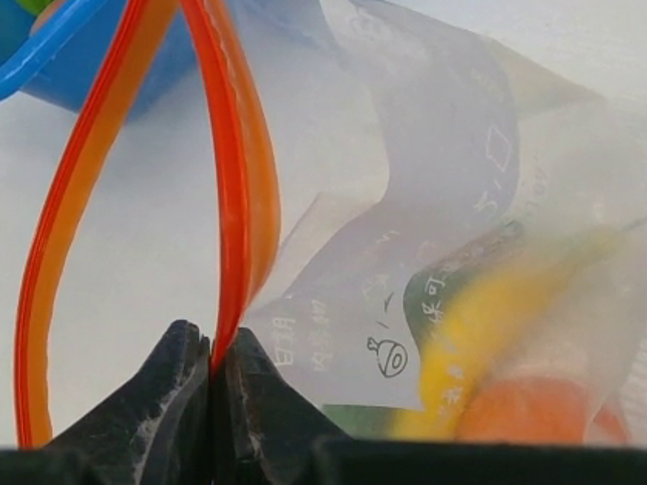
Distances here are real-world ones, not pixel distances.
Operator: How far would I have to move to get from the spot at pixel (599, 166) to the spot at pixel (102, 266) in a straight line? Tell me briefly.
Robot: Around 30.4 cm.
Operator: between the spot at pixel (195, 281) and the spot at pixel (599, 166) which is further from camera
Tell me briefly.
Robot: Looks like the spot at pixel (195, 281).
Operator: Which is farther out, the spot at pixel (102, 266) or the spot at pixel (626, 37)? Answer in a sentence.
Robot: I think the spot at pixel (102, 266).
